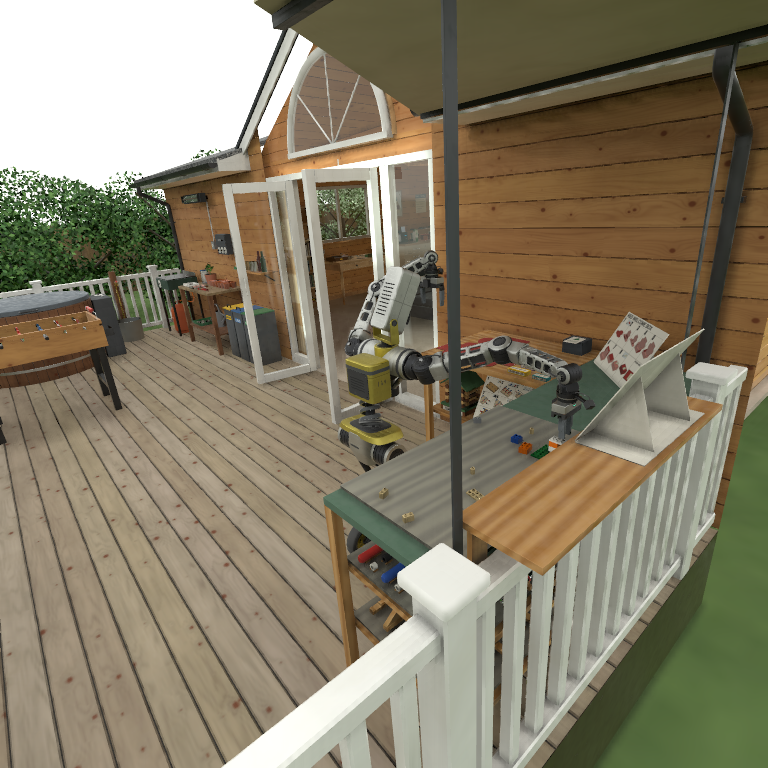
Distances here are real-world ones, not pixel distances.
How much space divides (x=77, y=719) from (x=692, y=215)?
128.78 inches

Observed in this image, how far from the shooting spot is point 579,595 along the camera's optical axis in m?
1.511

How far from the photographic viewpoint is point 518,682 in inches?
50.78

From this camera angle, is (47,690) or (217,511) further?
(217,511)

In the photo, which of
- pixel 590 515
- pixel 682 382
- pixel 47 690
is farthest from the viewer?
pixel 47 690

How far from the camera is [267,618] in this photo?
83.74 inches

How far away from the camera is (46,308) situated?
541.0 cm

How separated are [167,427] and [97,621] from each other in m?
2.158

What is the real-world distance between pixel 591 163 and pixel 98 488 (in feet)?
11.999

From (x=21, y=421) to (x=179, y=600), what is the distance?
338.6 centimetres

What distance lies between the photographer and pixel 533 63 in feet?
5.159

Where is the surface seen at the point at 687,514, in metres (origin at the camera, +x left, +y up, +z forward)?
(-1.320, -0.568, 2.051)

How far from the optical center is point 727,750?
1952 millimetres

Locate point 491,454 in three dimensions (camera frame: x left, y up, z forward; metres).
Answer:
(-0.381, -0.250, 1.673)

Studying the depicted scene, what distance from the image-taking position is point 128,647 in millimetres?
2036

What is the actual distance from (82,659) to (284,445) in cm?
187.7

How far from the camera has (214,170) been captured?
16.295 feet

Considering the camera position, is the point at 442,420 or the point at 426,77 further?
the point at 442,420

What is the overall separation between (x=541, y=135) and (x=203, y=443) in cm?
318.8

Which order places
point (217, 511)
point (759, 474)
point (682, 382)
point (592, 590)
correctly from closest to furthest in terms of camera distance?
point (682, 382) → point (592, 590) → point (217, 511) → point (759, 474)

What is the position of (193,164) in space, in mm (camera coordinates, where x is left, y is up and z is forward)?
(2134, 2459, 5283)

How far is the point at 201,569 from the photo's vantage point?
2.457 meters

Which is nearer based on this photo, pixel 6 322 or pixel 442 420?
pixel 442 420
